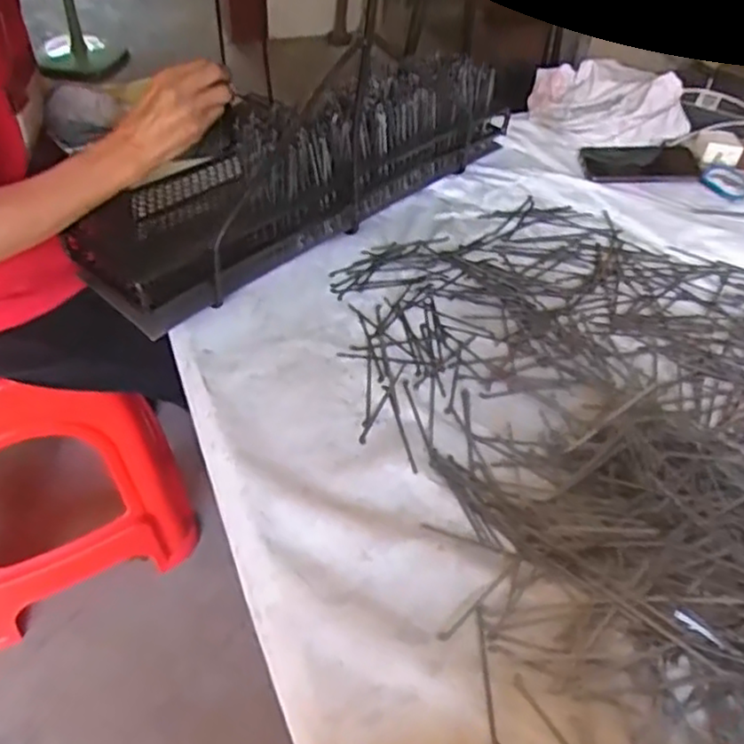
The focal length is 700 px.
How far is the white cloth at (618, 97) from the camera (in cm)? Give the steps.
Opposite edges: (528, 105), (681, 99)
Physical size ≈ 23.2 cm
Size in the image = √((681 − 528)² + (105 − 99)²) = 153 px
Distance = focal length × physical size ÷ size in the image = 700 × 23.2 ÷ 153 = 106.1 cm
